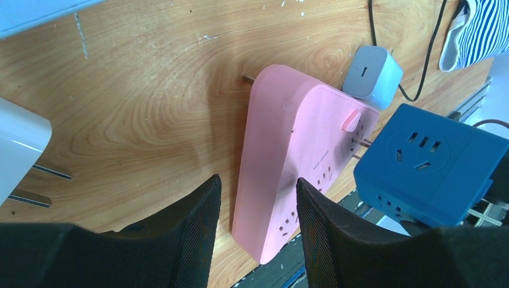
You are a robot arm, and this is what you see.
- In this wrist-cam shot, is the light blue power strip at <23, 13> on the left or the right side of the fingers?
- Left, as far as I can tell.
